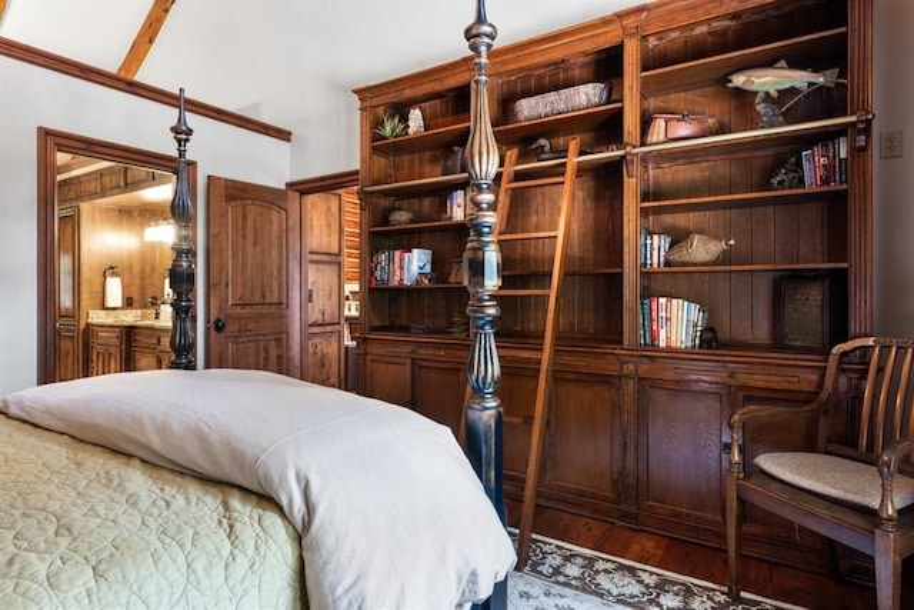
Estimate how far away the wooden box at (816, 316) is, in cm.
227.2
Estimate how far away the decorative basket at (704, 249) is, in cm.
243.2
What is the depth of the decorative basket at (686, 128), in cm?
248.4
